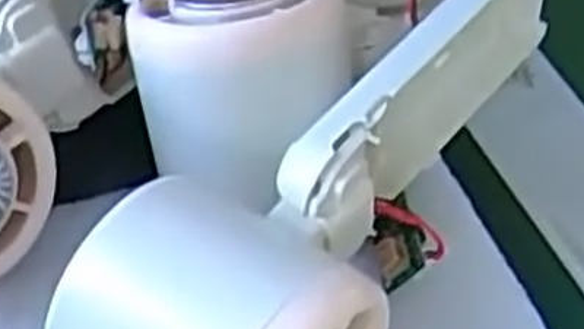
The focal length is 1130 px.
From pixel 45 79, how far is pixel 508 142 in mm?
141

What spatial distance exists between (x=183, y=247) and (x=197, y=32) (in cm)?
5.9

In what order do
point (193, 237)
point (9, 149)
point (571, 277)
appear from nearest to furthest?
point (193, 237), point (9, 149), point (571, 277)

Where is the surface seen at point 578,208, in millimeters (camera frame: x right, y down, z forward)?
(86, 13, 337)

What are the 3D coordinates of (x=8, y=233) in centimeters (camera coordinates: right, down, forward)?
(-7.0, 1.7, 27.7)

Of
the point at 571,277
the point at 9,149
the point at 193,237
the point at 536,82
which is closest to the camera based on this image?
the point at 193,237

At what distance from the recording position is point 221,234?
0.239m

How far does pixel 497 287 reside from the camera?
29.2 centimetres

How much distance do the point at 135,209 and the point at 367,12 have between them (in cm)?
11.6

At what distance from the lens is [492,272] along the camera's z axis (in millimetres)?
296

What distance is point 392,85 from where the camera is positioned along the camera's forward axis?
0.258 meters

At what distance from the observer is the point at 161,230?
0.782 ft

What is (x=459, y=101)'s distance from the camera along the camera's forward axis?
0.302 m

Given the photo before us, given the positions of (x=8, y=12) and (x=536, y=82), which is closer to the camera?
(x=8, y=12)

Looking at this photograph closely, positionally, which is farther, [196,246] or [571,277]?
[571,277]

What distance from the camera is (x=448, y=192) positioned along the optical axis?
0.303 meters

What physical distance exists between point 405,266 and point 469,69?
59 mm

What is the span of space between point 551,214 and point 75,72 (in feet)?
0.469

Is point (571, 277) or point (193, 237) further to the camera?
point (571, 277)

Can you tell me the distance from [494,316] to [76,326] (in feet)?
0.357

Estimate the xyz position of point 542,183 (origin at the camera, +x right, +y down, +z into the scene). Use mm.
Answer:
(75, 6, 338)

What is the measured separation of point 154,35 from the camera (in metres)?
0.277

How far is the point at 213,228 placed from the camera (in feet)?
0.786
